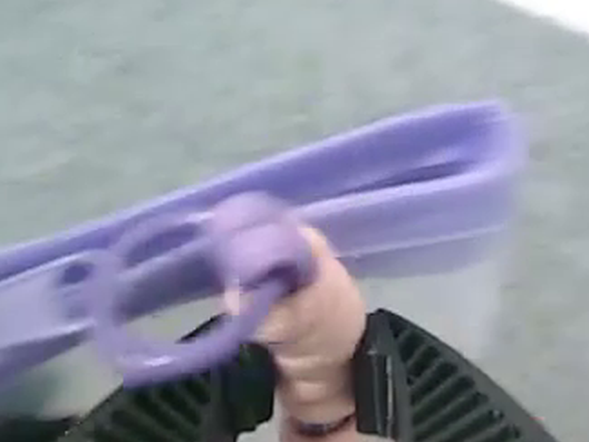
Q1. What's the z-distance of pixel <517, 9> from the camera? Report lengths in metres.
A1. roughly 0.483 m

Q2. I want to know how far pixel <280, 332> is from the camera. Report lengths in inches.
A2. roughly 4.4 in

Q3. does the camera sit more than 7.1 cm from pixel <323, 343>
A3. yes

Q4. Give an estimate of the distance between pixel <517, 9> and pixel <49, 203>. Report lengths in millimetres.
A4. roughly 291 mm

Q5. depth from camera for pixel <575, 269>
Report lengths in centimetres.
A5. roughly 36.1 cm

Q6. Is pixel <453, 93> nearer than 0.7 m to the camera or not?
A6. yes

